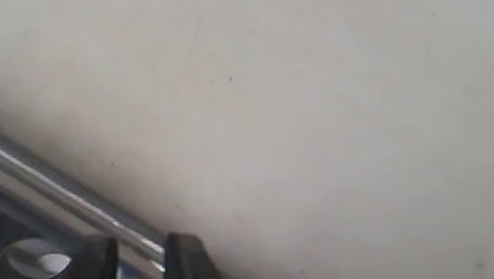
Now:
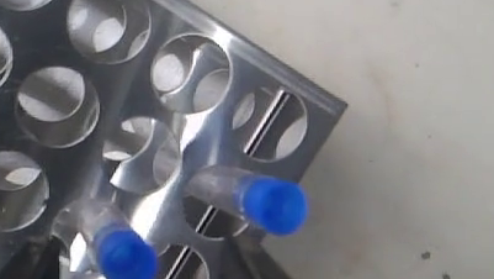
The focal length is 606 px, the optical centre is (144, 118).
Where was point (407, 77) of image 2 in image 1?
out of view
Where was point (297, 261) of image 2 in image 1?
out of view
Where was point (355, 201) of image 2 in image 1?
out of view
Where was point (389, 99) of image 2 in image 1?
out of view
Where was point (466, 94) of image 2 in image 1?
out of view
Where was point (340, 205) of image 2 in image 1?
out of view
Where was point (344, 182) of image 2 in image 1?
out of view
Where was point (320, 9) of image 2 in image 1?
[401, 271]
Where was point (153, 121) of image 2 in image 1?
out of view
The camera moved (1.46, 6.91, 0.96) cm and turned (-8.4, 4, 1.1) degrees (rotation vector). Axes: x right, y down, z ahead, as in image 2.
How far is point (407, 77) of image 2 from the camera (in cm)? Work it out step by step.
Same point in image 1: out of view, so can't triangulate
Depth ≈ 26.8 cm
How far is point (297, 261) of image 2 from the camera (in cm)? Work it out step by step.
Same point in image 1: out of view, so can't triangulate
Depth ≈ 27.4 cm
